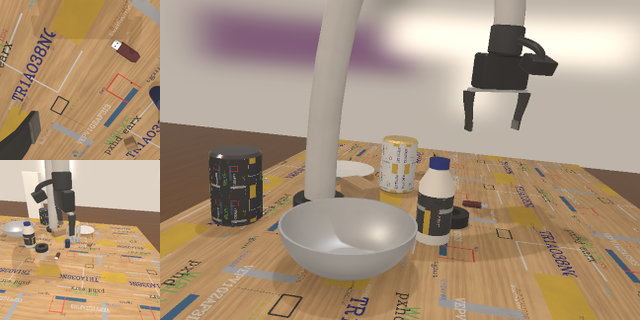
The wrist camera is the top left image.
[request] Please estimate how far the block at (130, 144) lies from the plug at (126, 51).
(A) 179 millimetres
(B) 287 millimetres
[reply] (A)
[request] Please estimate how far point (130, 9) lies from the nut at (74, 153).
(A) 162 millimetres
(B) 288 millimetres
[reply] (B)
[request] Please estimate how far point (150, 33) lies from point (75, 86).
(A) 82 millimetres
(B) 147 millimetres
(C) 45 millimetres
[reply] (B)
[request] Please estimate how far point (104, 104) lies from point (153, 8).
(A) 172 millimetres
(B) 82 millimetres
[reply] (A)
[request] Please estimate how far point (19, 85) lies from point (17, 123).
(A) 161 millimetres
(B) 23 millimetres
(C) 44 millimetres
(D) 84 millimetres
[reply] (D)
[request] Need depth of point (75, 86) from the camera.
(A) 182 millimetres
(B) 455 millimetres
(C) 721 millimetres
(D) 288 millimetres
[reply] (D)
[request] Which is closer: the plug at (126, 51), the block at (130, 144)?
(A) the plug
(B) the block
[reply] (A)
